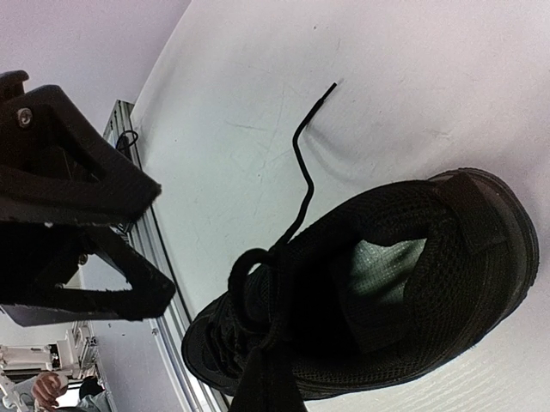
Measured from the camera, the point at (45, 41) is 15.1in away.
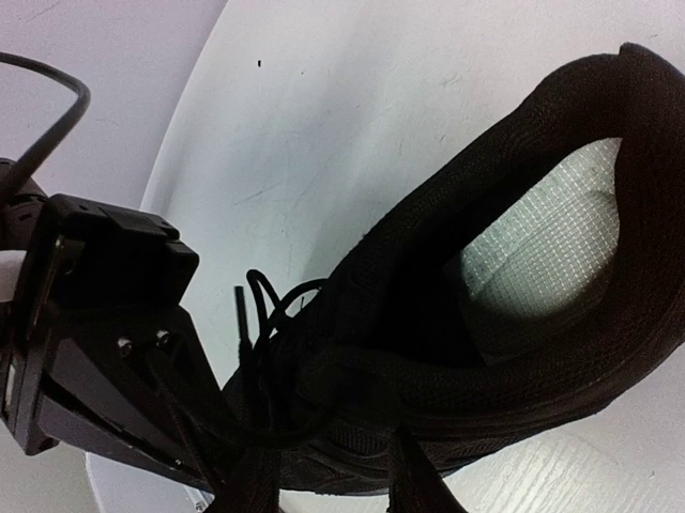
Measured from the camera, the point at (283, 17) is 14.3in away.
